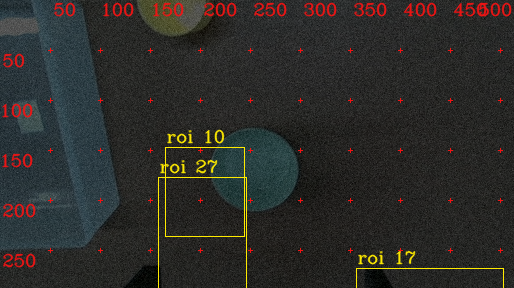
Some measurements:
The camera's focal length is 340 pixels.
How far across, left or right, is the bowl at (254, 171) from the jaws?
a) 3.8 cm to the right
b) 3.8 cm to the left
b) 3.8 cm to the left
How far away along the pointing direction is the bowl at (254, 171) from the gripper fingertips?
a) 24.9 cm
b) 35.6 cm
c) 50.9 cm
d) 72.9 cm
b) 35.6 cm
